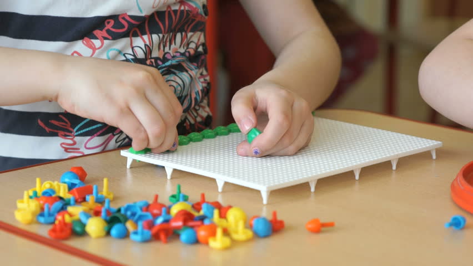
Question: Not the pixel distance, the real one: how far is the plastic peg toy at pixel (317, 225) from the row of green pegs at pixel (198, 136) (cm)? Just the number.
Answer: 21.6

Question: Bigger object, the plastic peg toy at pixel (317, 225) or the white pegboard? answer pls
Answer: white pegboard

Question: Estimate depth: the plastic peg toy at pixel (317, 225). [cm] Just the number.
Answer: 61.5

